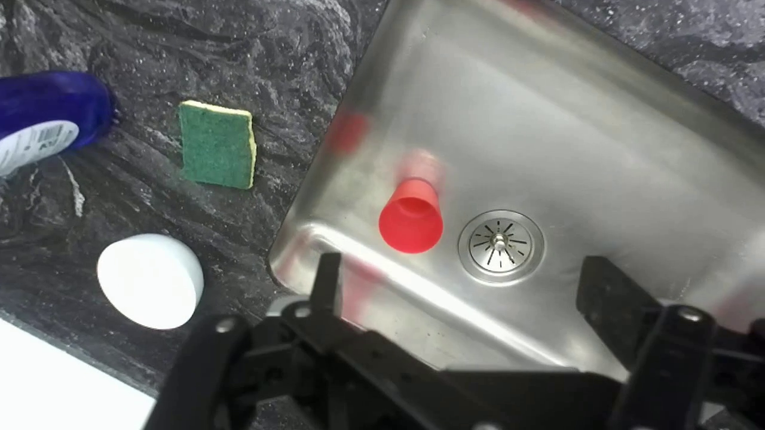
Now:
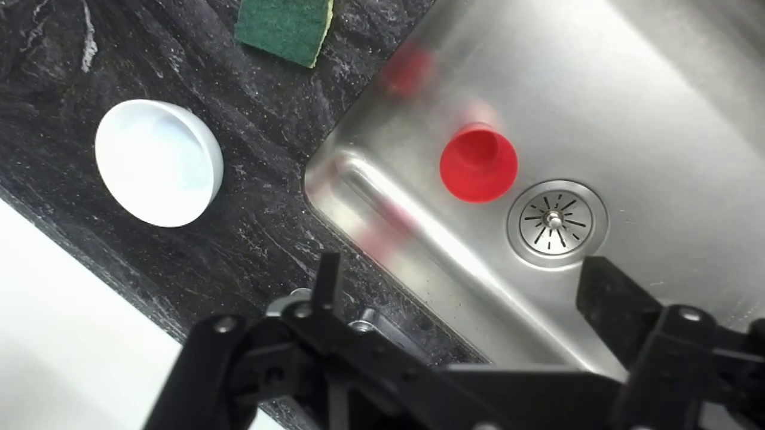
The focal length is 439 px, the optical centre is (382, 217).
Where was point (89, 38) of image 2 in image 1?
[76, 191]
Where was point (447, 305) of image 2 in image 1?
[417, 338]
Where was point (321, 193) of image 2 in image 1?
[290, 269]
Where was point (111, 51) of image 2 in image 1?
[95, 198]
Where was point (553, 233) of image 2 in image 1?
[502, 252]
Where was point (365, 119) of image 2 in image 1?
[316, 194]
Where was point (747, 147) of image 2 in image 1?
[641, 159]
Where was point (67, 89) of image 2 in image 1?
[68, 231]
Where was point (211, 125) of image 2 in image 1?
[186, 240]
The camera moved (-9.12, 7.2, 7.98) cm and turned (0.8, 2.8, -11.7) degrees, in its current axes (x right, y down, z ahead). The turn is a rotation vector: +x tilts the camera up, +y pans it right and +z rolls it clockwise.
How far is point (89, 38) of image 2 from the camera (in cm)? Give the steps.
Match in image 1: (76, 191)
Lens distortion: small
Corrected for the turn = (76, 191) rotated by (-0.8, -2.8, 11.7) degrees = (55, 130)
Parallax in y = 130 - 38 = 92 px
Pixels from centre = 130 - 217 = -87 px
Depth = (focal length * move down - pixels from centre * move ahead) / parallax = (439 * 7.2 - (-87) * 7.98) / 92 = (3160.8 - (-694.26)) / 92 = 3855.06 / 92 = 41.9 cm
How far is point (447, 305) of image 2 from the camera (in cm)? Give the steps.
Match in image 1: (417, 338)
Lens distortion: small
Corrected for the turn = (417, 338) rotated by (-0.8, -2.8, 11.7) degrees = (370, 347)
Parallax in x = 370 - 447 = -77 px
Pixels from centre = 370 - 382 = -12 px
Depth = (focal length * move right - pixels from centre * move ahead) / parallax = (439 * (-9.12) - (-12) * 7.98) / (-77) = (-4003.68 - (-95.76)) / (-77) = -3907.92 / (-77) = 50.8 cm
